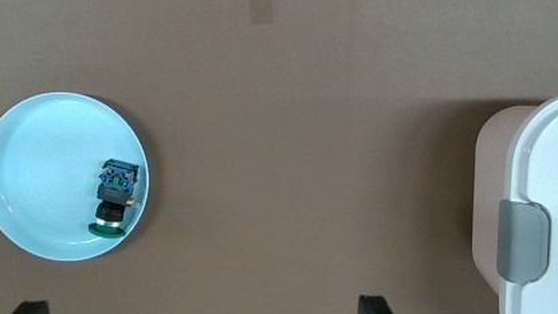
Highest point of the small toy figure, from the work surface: 33 millimetres.
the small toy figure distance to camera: 546 millimetres.
